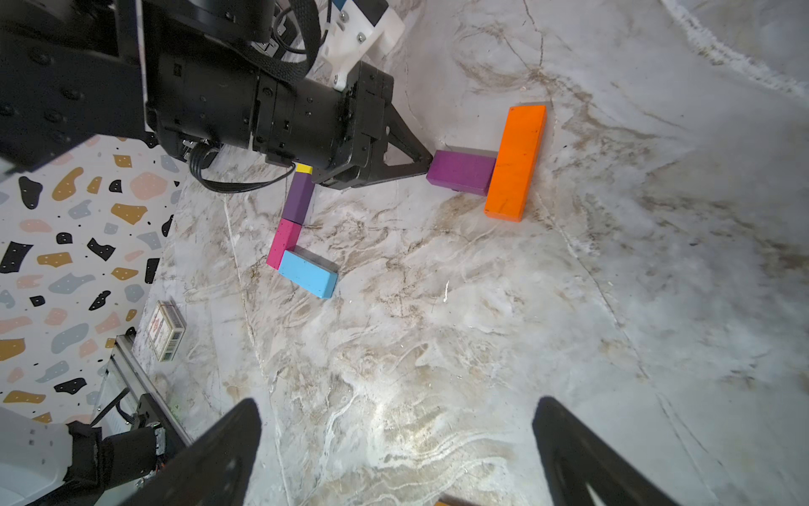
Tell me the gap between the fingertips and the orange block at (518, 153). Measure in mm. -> around 207 millimetres
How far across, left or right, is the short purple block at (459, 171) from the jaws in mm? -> right 52 millimetres
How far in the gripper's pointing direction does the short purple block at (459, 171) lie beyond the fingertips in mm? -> around 194 millimetres
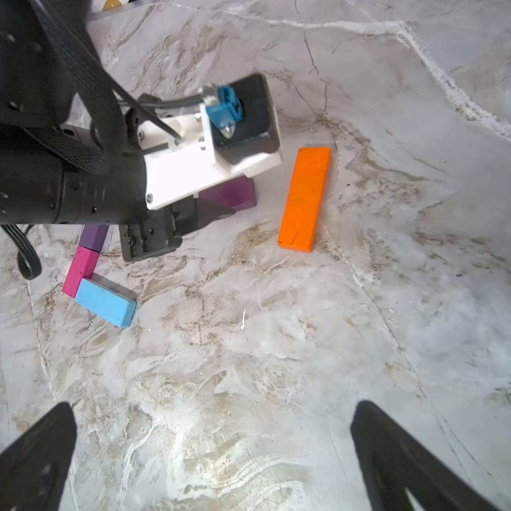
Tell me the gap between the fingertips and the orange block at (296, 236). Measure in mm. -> around 179 millimetres
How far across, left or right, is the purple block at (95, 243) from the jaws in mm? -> left 156 millimetres
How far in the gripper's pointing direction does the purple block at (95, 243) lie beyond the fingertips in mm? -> around 268 millimetres
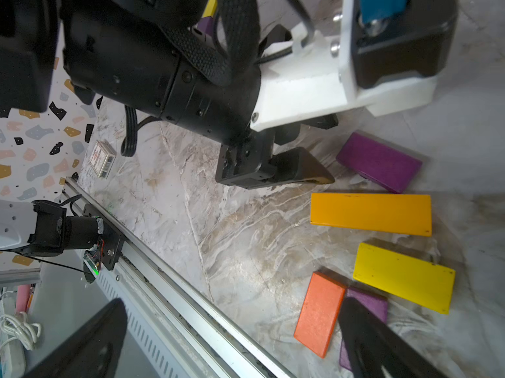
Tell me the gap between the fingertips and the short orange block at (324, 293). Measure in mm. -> around 139 millimetres
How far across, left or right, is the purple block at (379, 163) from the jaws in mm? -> right 126 millimetres
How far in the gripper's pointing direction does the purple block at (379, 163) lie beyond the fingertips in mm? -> around 119 millimetres
